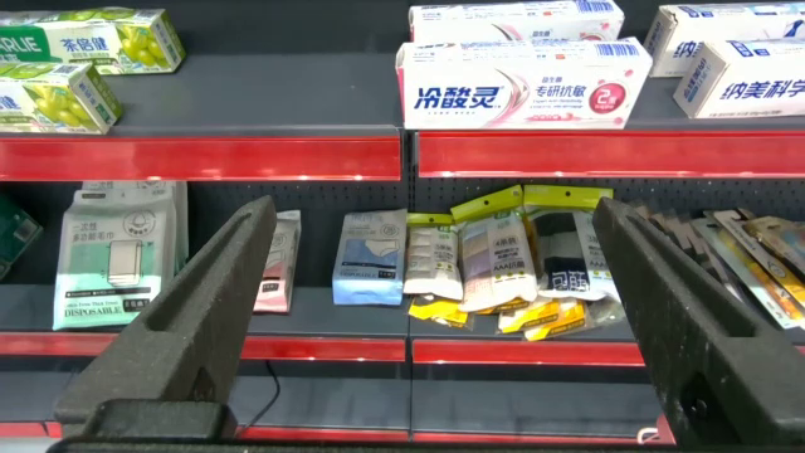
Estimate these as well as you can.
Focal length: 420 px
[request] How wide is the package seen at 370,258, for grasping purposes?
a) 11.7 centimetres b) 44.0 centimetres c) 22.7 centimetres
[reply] a) 11.7 centimetres
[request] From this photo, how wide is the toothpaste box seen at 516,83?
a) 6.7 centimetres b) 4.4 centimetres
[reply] a) 6.7 centimetres
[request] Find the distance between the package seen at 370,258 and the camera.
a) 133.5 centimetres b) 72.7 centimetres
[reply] b) 72.7 centimetres
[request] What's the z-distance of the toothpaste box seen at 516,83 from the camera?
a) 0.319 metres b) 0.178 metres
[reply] a) 0.319 metres
